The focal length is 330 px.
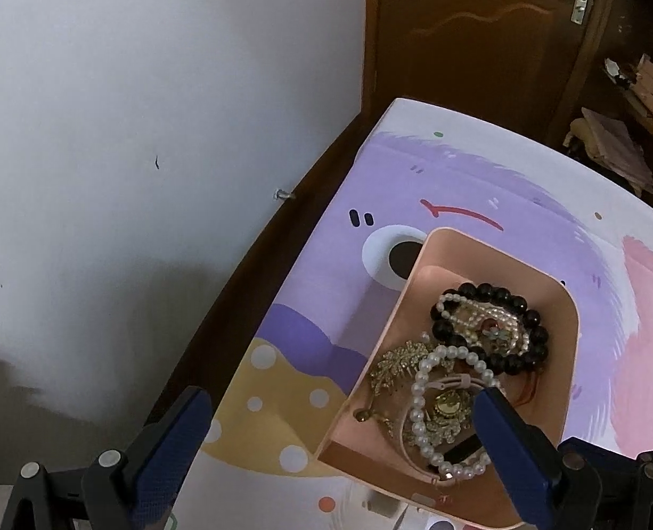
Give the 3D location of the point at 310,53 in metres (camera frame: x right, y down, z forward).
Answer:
(-0.056, -0.671, 0.879)

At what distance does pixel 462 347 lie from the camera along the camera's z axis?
0.182 metres

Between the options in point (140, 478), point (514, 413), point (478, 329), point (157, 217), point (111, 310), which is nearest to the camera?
point (140, 478)

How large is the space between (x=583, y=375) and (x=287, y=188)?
1.038m

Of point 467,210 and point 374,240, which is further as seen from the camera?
point 467,210

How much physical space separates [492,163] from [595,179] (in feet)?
0.635

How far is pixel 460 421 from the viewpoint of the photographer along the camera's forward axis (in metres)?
0.175

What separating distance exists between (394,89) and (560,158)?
1.185 meters

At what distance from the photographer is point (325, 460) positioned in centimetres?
14.6

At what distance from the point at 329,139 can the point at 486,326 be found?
120.5 cm

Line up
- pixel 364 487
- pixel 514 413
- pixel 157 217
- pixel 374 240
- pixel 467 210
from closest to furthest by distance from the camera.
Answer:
pixel 514 413
pixel 364 487
pixel 374 240
pixel 467 210
pixel 157 217

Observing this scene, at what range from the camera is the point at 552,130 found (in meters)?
1.088

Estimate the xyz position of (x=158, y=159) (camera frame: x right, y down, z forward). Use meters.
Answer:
(-0.323, -0.212, 0.556)

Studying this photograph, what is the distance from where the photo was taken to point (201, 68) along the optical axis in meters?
0.546

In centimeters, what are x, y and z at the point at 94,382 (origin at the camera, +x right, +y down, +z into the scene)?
(-49.4, 23.0, 53.2)

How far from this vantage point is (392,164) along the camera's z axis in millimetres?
337

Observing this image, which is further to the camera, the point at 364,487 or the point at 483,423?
the point at 364,487

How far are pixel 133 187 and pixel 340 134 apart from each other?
3.370ft

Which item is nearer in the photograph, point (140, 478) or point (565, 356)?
point (140, 478)

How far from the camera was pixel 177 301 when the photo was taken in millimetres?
760

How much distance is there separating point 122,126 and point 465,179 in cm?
52.9

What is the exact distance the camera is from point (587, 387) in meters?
0.192

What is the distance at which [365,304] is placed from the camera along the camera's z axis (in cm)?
24.2
